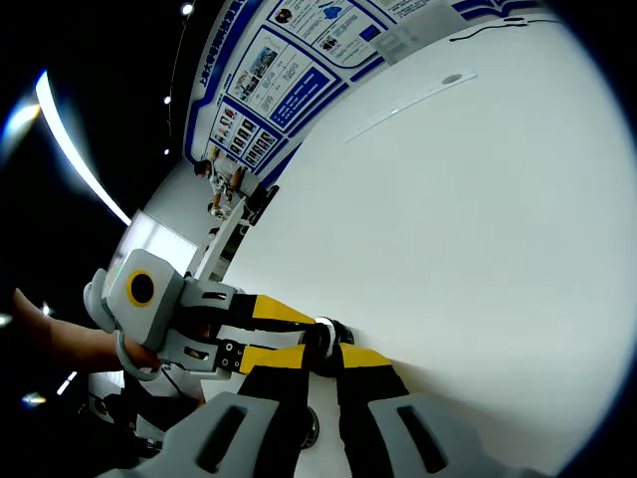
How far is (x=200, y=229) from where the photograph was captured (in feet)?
12.71

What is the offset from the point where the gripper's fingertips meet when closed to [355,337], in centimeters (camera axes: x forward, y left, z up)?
(1.2, -1.9, -0.2)

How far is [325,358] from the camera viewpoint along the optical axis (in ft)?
0.40

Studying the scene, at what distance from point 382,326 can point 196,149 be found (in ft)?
15.14

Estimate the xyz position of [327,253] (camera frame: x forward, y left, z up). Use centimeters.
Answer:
(22.4, -0.6, -0.8)

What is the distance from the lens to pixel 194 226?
12.532ft

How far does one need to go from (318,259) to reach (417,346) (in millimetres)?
152

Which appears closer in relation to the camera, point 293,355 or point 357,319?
point 293,355

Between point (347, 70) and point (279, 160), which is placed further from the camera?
point (279, 160)

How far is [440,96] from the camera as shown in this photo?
21.5 centimetres

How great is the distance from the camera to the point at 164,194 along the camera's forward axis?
355.2 cm

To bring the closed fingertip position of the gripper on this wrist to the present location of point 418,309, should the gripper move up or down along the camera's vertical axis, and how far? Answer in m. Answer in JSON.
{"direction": "up", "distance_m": 0.024}

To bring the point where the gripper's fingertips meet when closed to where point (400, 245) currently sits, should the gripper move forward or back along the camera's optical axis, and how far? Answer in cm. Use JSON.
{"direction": "forward", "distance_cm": 2.6}

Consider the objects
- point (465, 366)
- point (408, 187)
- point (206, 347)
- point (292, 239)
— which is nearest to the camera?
point (465, 366)

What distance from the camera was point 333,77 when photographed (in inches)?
64.21

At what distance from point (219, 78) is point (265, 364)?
310.9 centimetres

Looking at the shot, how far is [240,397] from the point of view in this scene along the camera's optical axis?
5.1 cm

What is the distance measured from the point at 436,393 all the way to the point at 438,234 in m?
0.10

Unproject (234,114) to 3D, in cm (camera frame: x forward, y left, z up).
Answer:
(239.5, 126.1, 188.7)

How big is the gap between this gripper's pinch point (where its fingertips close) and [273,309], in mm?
46

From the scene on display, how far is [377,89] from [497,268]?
2.136 ft

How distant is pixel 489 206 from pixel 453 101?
19.1 cm

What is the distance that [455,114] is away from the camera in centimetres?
17.2

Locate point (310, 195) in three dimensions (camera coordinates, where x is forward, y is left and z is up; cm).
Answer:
(37.8, 2.3, 9.2)

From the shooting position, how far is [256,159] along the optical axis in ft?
10.65

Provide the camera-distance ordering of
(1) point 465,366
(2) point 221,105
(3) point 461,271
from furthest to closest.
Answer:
1. (2) point 221,105
2. (3) point 461,271
3. (1) point 465,366

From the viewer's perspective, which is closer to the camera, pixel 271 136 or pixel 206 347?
pixel 206 347
